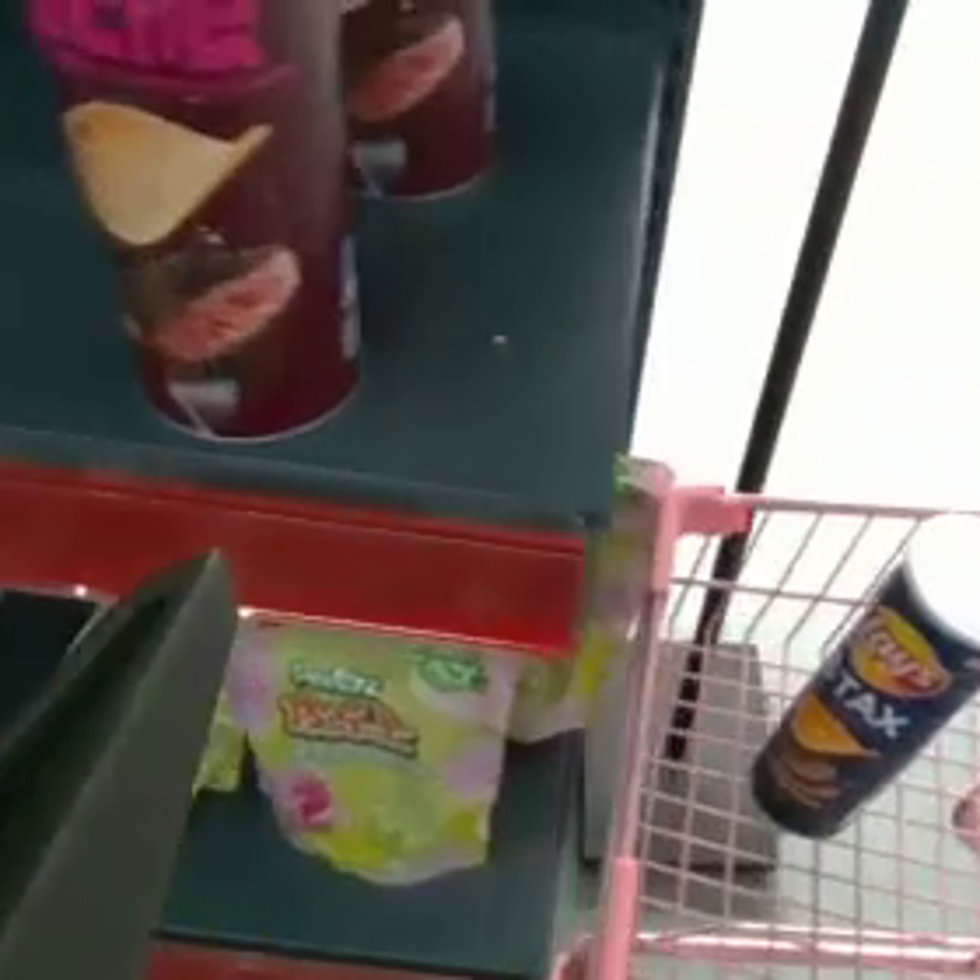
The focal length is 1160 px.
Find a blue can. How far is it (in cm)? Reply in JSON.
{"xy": [953, 614], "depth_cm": 47.9}
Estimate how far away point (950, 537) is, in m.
0.496
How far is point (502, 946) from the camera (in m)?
0.674
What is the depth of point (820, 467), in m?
1.718
